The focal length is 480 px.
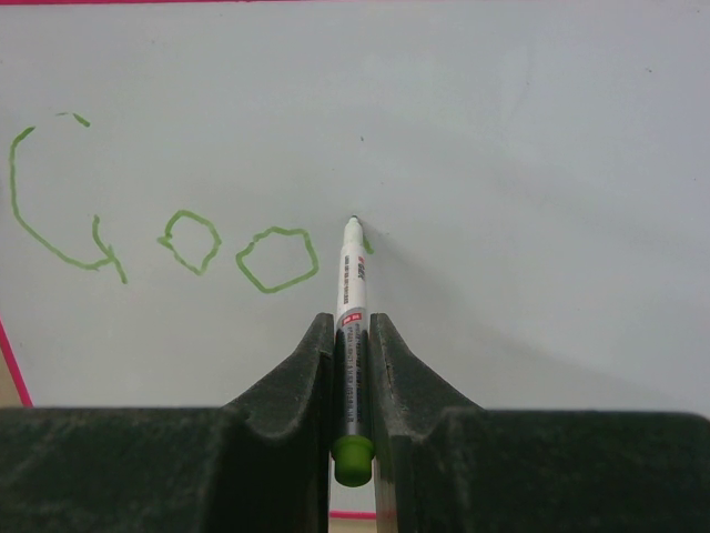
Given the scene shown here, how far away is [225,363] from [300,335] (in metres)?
0.046

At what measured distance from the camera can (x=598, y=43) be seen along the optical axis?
18.8cm

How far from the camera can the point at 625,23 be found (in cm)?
18.5

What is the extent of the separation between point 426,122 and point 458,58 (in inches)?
1.09

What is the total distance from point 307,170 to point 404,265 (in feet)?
0.209

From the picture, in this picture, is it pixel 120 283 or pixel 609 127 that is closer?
pixel 609 127

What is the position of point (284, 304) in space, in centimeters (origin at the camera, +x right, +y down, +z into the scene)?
(-3.6, 2.0, 24.6)

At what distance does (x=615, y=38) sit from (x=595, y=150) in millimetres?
43

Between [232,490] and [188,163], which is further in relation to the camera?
[188,163]

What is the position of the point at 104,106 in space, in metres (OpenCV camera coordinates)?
(-0.110, -0.070, 0.212)

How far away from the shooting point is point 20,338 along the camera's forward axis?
10.46 inches

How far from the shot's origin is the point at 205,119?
21.1cm

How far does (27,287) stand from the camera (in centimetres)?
25.3

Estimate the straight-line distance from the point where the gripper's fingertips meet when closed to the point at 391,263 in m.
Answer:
0.087

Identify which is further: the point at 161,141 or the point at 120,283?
the point at 120,283

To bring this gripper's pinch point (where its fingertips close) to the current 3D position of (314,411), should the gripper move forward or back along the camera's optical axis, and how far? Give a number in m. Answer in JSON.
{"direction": "back", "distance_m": 0.070}

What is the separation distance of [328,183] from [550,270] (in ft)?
0.368

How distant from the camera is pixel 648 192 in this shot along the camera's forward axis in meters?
0.210

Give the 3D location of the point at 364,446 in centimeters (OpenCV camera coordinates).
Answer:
(0.2, 3.8, 10.0)

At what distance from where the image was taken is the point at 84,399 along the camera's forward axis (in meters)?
0.281

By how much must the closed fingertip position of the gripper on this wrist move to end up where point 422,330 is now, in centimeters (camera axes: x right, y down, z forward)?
(3.5, 1.5, 9.7)

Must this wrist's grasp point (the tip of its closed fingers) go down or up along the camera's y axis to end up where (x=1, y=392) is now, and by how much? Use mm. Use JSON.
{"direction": "down", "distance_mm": 85}

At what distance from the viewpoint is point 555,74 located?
0.194m

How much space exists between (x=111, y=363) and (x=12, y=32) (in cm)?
16.6

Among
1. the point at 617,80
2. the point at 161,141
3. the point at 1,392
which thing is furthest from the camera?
the point at 1,392

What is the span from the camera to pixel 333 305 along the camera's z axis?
0.245 metres

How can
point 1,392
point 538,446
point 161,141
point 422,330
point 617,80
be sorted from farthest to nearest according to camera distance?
point 1,392 → point 422,330 → point 161,141 → point 617,80 → point 538,446
